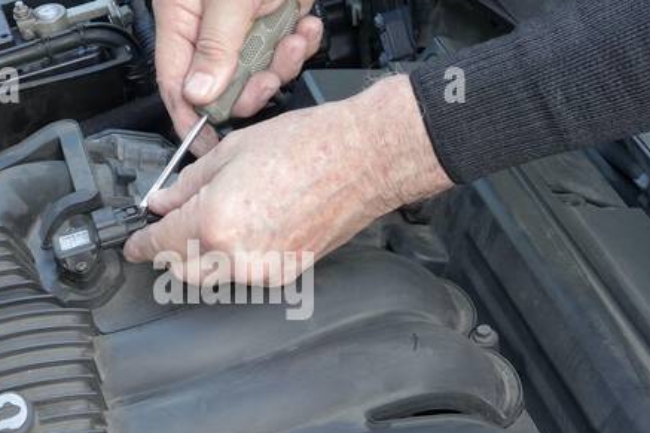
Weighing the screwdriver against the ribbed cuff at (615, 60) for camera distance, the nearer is the ribbed cuff.
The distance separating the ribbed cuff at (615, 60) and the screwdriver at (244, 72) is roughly 24.0 cm.
